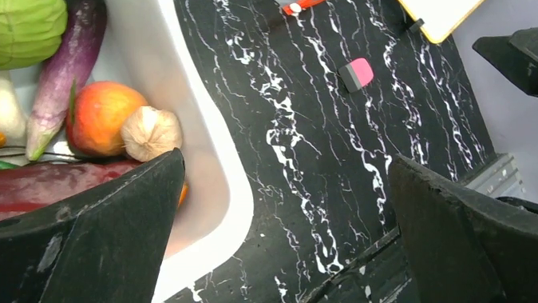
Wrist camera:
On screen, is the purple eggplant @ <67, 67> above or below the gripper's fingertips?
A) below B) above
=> B) above
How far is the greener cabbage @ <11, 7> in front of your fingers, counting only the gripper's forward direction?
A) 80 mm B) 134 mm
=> B) 134 mm
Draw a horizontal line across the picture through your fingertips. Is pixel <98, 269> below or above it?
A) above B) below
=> B) below
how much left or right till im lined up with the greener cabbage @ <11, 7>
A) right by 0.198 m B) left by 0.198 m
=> B) left by 0.198 m
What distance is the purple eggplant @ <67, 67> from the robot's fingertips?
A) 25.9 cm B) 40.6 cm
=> A) 25.9 cm
